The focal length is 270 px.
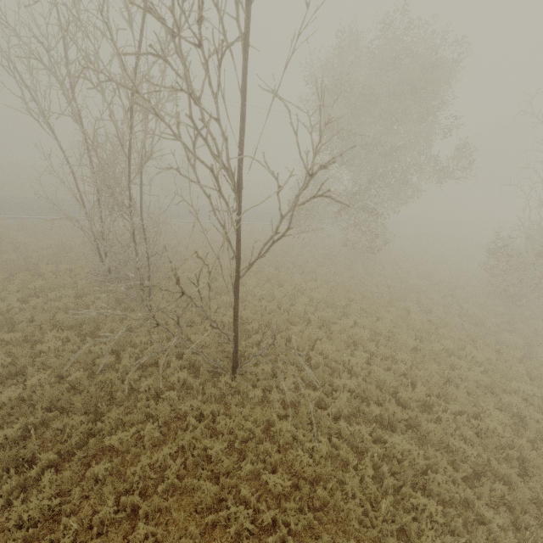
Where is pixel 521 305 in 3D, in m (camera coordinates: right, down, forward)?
(13.82, 1.85, 15.02)

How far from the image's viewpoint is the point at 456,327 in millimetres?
12398

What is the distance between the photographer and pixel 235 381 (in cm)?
852

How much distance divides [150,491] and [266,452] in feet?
8.87

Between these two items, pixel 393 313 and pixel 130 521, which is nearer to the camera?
pixel 130 521

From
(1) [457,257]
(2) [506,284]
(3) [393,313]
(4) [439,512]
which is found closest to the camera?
(4) [439,512]

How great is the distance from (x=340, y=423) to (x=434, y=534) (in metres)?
2.68

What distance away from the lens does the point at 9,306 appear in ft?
34.8

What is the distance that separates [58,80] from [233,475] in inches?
477

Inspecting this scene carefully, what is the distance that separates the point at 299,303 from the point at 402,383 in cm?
529

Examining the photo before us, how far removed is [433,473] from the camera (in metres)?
6.84

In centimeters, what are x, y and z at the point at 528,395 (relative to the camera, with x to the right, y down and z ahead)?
(893, 432, 945)

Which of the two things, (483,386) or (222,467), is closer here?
(222,467)

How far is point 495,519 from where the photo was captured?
19.0 feet

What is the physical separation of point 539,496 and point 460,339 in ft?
21.3

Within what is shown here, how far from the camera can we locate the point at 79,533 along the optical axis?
203 inches

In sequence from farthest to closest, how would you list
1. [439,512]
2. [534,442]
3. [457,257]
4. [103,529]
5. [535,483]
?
1. [457,257]
2. [534,442]
3. [535,483]
4. [439,512]
5. [103,529]

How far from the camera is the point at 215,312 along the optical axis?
12250 mm

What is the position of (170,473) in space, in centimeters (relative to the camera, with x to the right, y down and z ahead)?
(-220, 439, 589)

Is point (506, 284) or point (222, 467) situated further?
point (506, 284)

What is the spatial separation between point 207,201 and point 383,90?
73.6 ft

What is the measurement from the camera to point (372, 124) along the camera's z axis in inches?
607
